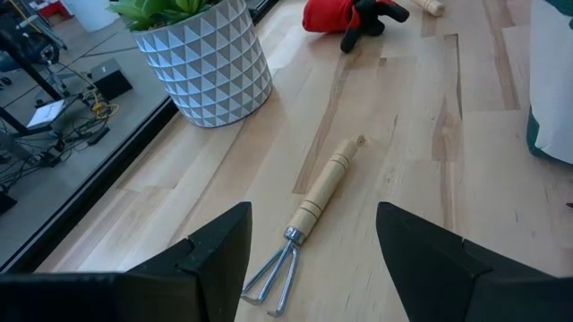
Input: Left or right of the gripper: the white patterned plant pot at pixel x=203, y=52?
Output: left
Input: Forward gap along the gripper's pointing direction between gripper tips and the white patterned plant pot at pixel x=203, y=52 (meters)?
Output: 0.220
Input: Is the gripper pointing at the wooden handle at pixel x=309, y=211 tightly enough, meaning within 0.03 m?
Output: No.
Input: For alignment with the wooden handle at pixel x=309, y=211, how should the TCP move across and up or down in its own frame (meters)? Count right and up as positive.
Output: 0.005, -0.052
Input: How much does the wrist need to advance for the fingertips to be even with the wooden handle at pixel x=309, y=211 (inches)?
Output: 3.7
